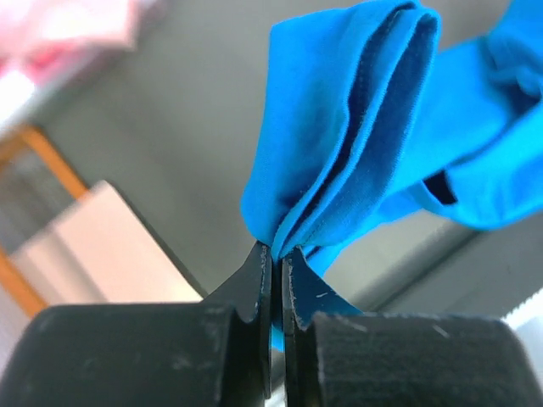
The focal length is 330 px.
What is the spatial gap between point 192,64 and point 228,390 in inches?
18.36

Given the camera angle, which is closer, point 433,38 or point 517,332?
point 433,38

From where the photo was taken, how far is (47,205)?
45.9cm

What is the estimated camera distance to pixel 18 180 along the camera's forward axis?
0.456 meters

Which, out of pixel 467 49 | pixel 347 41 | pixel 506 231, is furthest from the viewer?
pixel 506 231

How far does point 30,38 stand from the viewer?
313mm

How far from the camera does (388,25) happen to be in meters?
0.106

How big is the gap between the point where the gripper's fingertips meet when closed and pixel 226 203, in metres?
0.320

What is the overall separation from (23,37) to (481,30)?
527mm

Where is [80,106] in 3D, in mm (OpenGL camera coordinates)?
(-270, 135, -453)

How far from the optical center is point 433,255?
18.42 inches

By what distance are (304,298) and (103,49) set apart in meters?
0.486

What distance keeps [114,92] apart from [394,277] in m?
0.467

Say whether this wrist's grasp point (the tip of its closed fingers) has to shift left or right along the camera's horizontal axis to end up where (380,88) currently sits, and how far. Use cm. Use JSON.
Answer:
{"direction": "right", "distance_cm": 3.3}

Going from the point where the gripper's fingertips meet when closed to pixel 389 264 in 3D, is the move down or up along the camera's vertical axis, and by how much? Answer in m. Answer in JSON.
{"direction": "down", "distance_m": 0.065}

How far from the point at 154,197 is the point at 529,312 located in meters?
0.549

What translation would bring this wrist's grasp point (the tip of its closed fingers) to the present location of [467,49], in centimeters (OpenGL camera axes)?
(18.4, 16.9, -16.8)

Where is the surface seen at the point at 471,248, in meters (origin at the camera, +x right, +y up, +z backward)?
(0.272, -0.061, -0.457)

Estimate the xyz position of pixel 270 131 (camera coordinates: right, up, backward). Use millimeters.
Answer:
(-2, 27, -124)

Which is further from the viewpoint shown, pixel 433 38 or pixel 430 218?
pixel 430 218

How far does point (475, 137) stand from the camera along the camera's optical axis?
9.54 inches

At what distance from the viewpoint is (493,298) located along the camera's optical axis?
0.457 m

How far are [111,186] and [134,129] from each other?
0.087 meters

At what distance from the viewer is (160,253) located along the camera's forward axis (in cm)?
43.7

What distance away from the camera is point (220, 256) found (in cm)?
46.9

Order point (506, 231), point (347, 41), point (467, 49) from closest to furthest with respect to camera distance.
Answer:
point (347, 41) → point (467, 49) → point (506, 231)

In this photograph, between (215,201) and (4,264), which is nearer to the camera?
(4,264)
